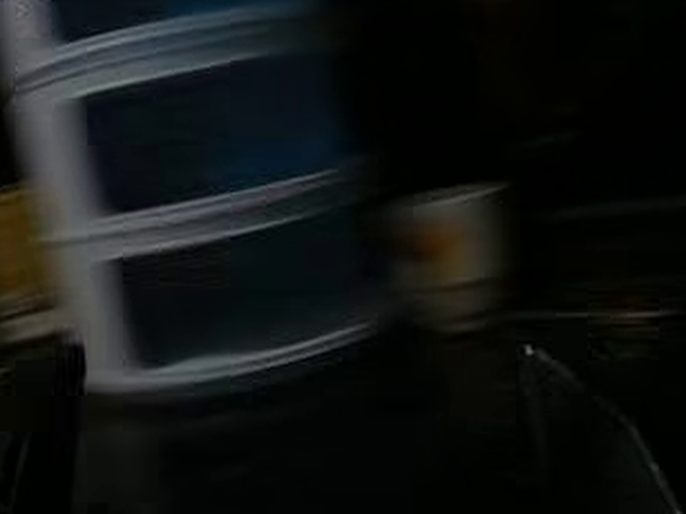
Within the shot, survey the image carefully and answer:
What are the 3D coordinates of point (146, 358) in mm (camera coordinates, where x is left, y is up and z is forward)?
(127, -64, 578)

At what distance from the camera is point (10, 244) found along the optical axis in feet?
2.648

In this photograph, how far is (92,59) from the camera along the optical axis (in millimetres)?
529

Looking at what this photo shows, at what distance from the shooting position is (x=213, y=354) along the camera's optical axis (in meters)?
0.578

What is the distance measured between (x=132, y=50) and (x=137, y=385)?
20.8 cm

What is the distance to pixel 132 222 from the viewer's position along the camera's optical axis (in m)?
0.547

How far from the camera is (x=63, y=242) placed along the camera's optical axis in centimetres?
56.1

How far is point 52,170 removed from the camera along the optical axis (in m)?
0.552

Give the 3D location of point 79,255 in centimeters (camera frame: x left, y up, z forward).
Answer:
(16.6, 0.2, 55.8)

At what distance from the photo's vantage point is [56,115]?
0.543 metres

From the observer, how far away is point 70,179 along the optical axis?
0.553 meters

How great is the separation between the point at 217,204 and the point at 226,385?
0.113 metres

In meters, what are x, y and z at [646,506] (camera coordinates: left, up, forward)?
(-0.026, -0.022, 0.084)

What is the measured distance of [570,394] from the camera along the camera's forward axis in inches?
3.93

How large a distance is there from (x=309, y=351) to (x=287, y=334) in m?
0.019
